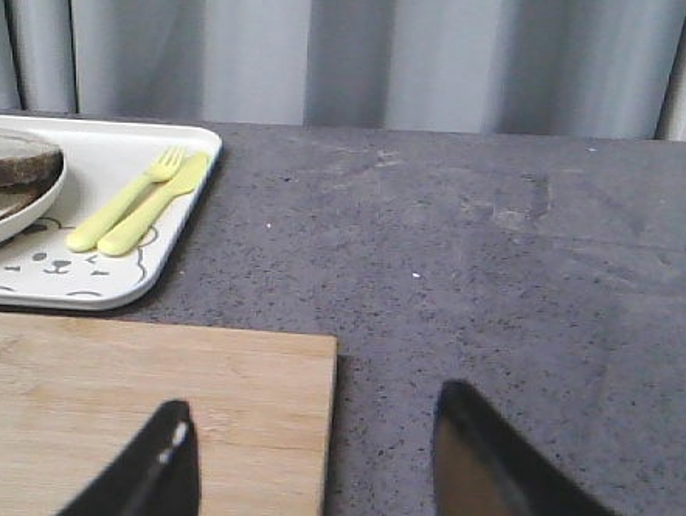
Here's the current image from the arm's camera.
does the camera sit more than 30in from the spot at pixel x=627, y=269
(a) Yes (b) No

(b)

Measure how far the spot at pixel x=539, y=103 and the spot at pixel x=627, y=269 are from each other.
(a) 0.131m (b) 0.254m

(b)

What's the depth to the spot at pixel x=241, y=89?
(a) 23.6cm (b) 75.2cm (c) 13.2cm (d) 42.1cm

(b)

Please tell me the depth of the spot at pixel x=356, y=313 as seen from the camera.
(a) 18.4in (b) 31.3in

(a)

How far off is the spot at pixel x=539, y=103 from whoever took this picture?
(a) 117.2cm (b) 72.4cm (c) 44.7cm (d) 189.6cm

(b)

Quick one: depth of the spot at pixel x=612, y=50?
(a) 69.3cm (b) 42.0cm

(a)

